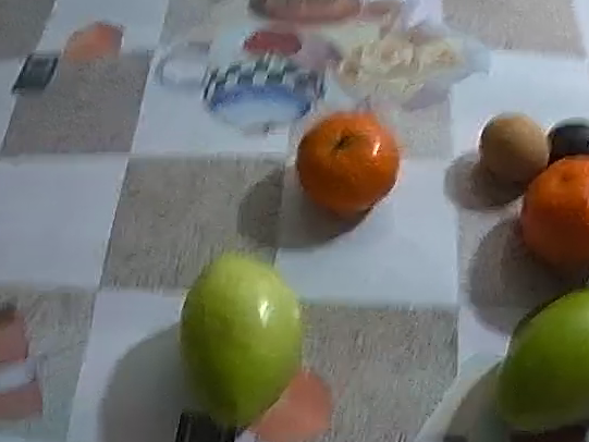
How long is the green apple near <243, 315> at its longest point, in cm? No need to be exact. 5
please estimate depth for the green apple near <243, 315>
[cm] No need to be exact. 20
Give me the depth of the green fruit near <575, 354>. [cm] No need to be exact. 18
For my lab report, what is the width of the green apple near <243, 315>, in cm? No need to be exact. 4
